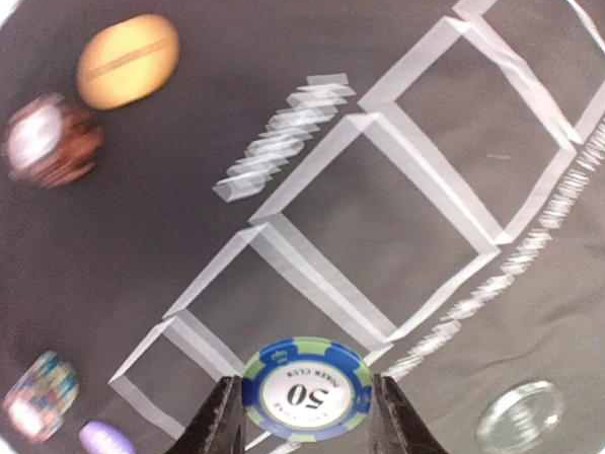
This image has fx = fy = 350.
The distance from the camera to the point at (398, 194) is 6.3 inches.
The point at (137, 271) has a depth from the camera of 7.0 inches.
The camera is separated from the point at (339, 318) by 6.8 inches.
The distance from the camera to the point at (303, 147) is 6.3 inches.
